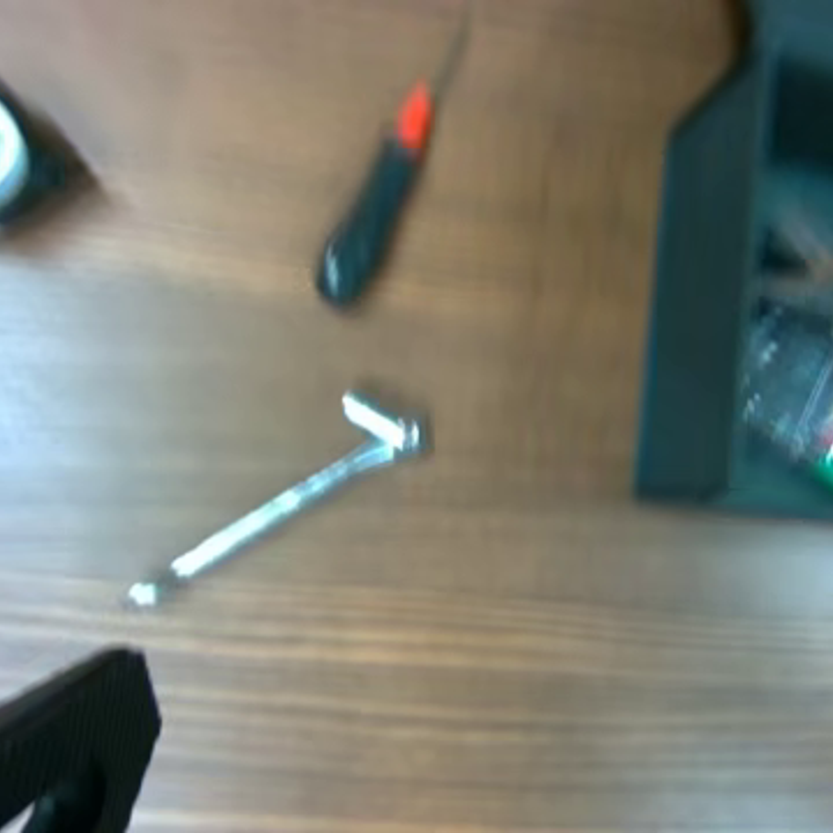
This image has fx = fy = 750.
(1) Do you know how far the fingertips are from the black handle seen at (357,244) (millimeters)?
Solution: Something like 236 millimeters.
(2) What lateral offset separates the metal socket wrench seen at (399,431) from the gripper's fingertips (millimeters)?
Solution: 45 millimeters to the left to line up with the metal socket wrench seen at (399,431).
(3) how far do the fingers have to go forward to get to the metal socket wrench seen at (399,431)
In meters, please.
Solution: 0.201 meters forward.
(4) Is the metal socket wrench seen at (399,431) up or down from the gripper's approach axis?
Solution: For pointing at the metal socket wrench seen at (399,431), the required vertical shift in the tool frame is down.
